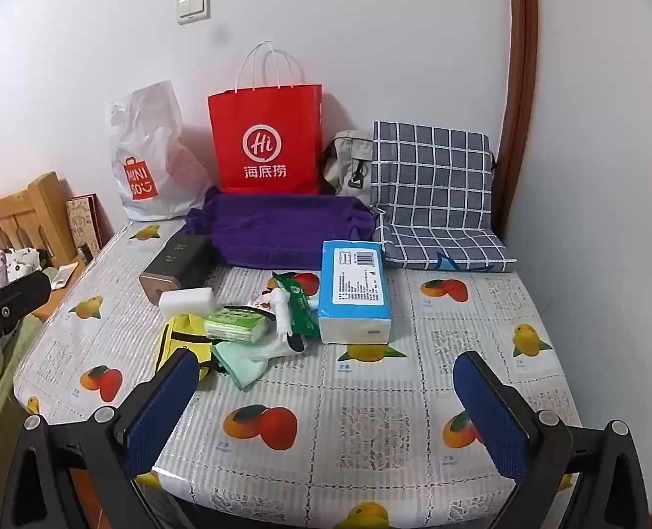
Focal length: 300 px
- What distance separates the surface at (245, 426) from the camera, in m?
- Approximately 0.292 m
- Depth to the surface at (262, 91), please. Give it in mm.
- Approximately 523 mm
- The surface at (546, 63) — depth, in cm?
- Approximately 42.9 cm
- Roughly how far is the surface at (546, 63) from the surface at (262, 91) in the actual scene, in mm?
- Approximately 649 mm
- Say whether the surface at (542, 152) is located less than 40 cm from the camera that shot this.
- No
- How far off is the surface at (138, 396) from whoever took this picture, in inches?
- Approximately 2.7 in
